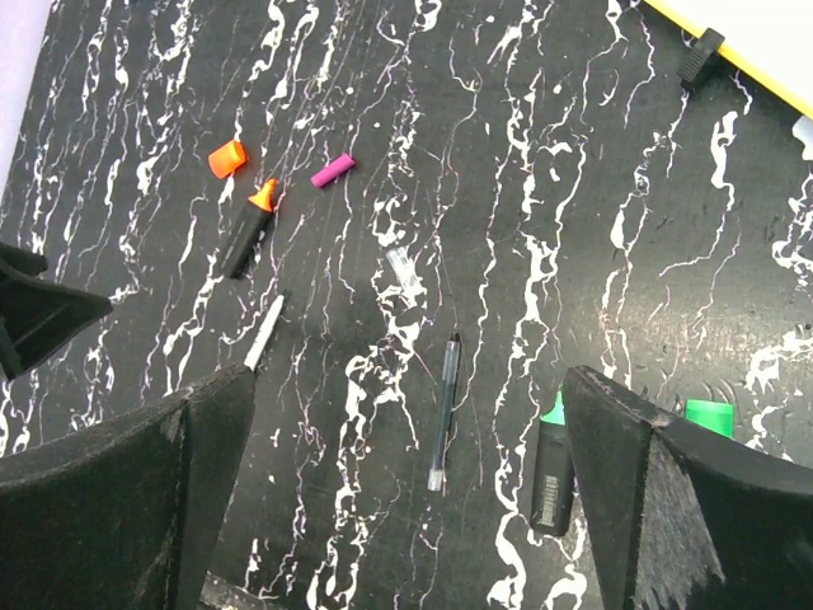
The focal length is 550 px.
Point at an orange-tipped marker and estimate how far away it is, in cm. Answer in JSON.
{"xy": [255, 215], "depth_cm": 50.2}
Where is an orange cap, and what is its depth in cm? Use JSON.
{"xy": [229, 155], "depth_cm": 52.4}
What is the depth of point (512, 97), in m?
0.428
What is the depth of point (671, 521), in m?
0.083
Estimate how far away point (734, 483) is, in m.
0.067
